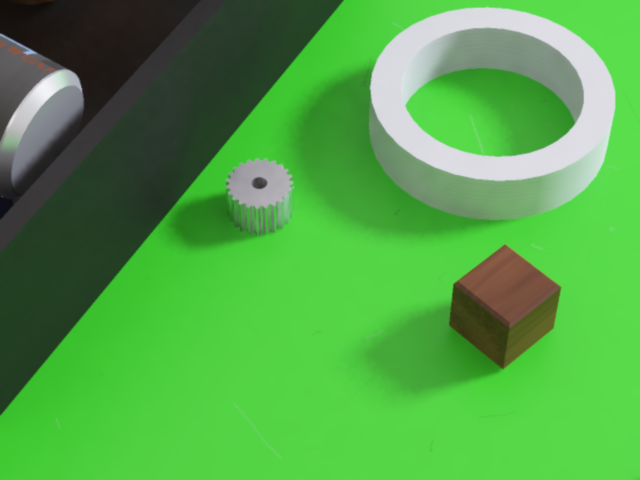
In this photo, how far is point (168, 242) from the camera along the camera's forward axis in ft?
2.120

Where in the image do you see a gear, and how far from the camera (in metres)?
(259, 196), 0.640 metres

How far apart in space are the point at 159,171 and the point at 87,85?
0.086 meters

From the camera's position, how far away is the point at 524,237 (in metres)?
0.648

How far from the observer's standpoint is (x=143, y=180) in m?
0.624

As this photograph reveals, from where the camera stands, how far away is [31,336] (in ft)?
1.936

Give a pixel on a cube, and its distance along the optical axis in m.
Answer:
[504,306], 0.590 m

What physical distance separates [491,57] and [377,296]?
13.8cm

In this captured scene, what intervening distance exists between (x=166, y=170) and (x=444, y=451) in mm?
159

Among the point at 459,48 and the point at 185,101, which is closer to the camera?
the point at 185,101

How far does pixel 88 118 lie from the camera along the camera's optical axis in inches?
27.02

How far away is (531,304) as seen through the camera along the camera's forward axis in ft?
1.936

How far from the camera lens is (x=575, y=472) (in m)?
0.577

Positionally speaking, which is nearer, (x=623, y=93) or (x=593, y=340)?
(x=593, y=340)

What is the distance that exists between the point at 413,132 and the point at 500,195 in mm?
44

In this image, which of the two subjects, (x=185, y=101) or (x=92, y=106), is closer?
(x=185, y=101)

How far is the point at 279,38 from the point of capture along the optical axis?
68.9cm

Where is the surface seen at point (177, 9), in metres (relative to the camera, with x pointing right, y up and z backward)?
(-0.065, 0.105, -0.731)

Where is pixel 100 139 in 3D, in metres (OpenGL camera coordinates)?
(-0.079, 0.036, -0.579)
